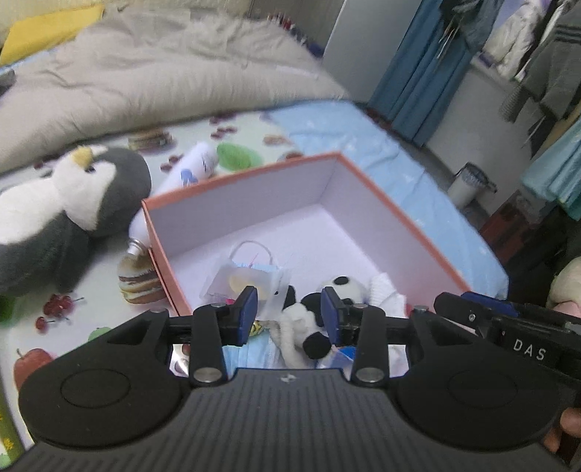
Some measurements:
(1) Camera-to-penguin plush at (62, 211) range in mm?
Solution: 259 mm.
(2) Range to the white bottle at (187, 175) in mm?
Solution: 396 mm.
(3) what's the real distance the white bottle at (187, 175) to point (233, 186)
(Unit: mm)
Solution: 106 mm.
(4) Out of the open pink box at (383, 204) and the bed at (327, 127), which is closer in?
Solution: The open pink box.
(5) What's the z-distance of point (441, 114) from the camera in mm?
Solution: 1869 mm.
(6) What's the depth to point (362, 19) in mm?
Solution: 1428 mm.
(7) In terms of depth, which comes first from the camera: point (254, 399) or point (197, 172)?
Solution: Point (254, 399).
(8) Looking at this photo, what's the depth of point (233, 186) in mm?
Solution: 340 mm.
